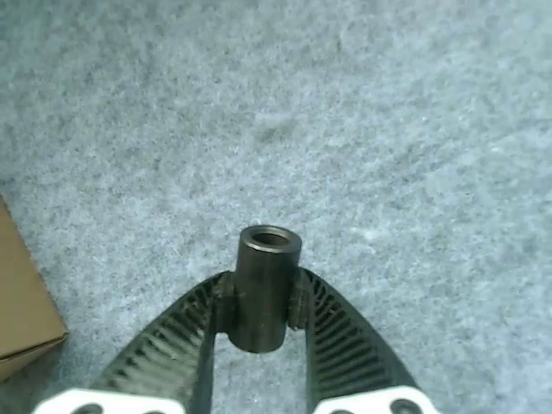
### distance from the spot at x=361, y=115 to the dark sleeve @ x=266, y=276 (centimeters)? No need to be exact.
8 centimetres

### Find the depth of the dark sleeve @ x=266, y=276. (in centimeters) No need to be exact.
11 centimetres

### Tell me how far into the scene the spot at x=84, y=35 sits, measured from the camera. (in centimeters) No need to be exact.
18 centimetres

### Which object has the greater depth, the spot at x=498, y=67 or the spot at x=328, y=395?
The spot at x=498, y=67

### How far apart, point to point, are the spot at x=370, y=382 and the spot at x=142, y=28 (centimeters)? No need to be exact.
17 centimetres

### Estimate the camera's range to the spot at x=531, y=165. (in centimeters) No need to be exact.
14 centimetres

